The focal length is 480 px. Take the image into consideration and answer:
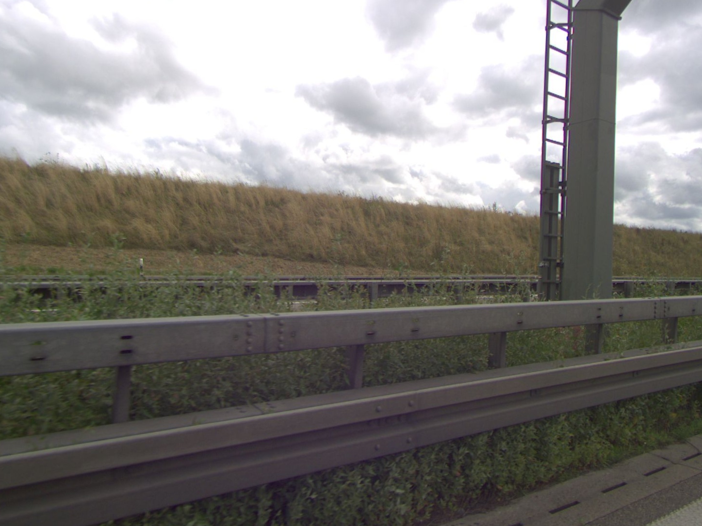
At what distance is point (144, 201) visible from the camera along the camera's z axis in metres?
23.9

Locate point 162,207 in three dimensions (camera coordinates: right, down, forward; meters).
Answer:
(-9.49, -2.70, 23.32)

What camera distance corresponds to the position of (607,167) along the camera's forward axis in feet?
19.0

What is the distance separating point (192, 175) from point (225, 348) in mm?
27669

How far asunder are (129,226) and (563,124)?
67.4ft

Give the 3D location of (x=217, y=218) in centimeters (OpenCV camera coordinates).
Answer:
(-727, -232, 2534)

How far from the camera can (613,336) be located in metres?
4.79

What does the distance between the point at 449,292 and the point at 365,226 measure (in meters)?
25.4

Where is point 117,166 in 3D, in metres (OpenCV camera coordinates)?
(-13.05, -5.17, 25.67)

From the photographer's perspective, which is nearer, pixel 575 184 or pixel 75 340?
pixel 75 340

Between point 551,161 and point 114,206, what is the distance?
21877 millimetres

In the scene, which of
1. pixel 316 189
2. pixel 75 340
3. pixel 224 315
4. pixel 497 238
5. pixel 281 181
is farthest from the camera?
pixel 497 238

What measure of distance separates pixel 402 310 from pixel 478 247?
1264 inches

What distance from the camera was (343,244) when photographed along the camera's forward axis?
2850cm

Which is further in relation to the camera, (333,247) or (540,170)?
(333,247)

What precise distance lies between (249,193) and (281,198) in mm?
2450

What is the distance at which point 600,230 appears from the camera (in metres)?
5.72

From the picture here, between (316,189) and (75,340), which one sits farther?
(316,189)

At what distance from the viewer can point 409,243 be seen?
3200 centimetres

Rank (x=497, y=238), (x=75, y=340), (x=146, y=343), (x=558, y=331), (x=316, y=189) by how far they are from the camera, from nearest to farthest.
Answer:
1. (x=75, y=340)
2. (x=146, y=343)
3. (x=558, y=331)
4. (x=316, y=189)
5. (x=497, y=238)

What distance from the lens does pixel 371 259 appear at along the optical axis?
92.8 ft

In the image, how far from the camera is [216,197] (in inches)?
1050

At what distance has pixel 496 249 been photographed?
120 feet
